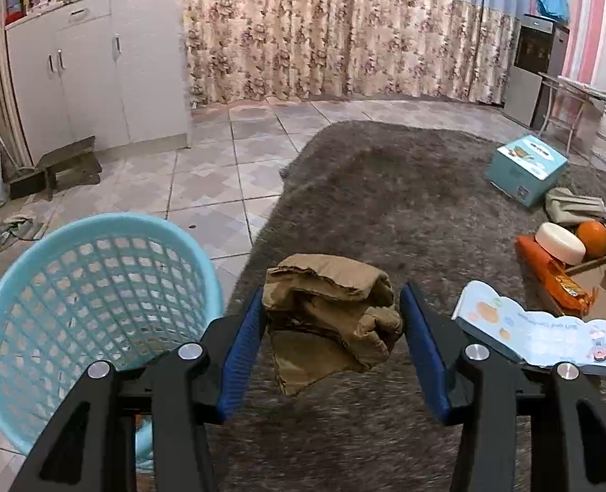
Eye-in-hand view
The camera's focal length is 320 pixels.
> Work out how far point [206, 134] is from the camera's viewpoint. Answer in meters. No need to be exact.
1.7 m
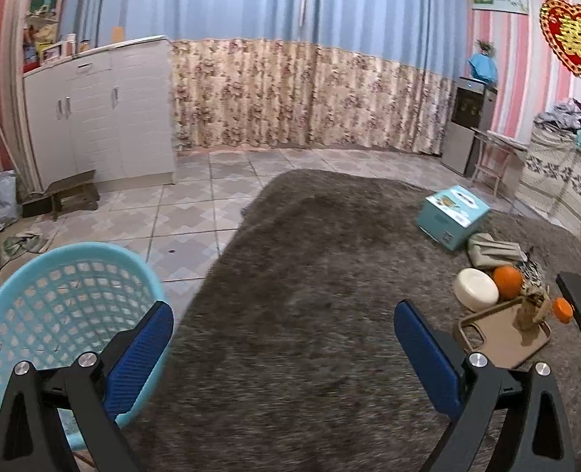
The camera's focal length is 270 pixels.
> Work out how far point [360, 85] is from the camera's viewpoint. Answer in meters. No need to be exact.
2.2 m
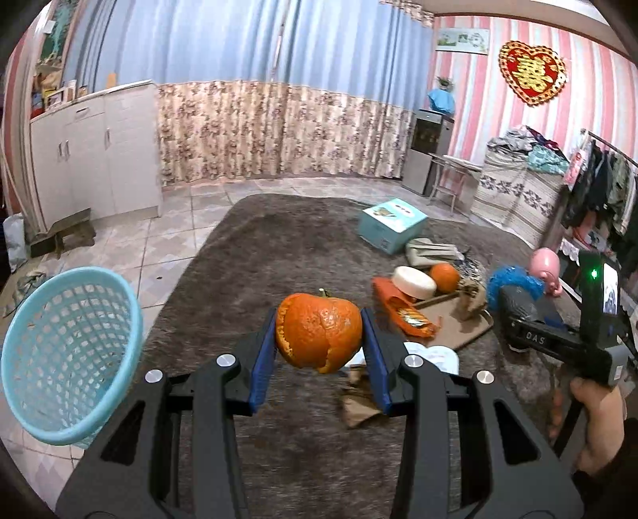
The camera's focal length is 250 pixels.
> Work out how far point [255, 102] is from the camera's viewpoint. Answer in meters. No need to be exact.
1.8 m
